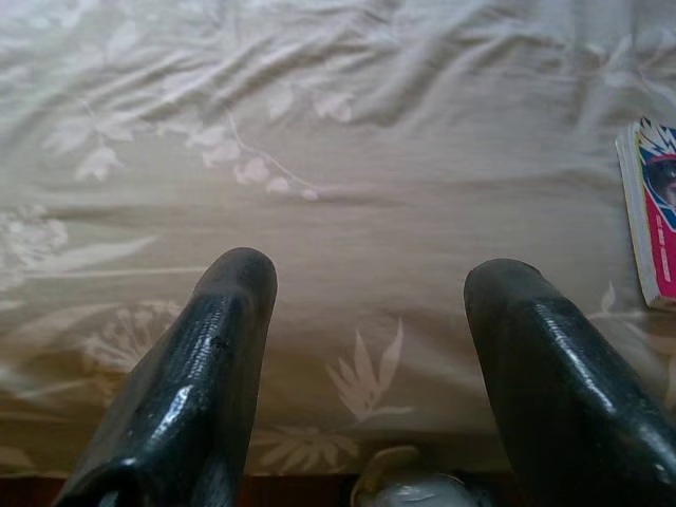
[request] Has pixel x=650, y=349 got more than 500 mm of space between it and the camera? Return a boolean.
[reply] false
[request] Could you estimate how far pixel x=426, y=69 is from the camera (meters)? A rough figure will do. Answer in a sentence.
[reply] Pixel x=426, y=69 appears at a camera distance of 0.36 m.
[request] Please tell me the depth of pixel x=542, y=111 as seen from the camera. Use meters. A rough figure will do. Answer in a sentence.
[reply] Along the camera's viewing axis, pixel x=542, y=111 is 0.34 m out.
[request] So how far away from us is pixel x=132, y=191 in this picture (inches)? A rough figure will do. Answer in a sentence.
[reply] Measured from the camera, pixel x=132, y=191 is 11 in away.
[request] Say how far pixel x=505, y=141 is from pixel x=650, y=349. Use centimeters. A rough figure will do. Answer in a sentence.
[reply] The actual distance between pixel x=505, y=141 and pixel x=650, y=349 is close to 17 cm.
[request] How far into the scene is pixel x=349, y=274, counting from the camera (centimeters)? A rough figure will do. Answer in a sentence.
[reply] The range from the camera to pixel x=349, y=274 is 27 cm.
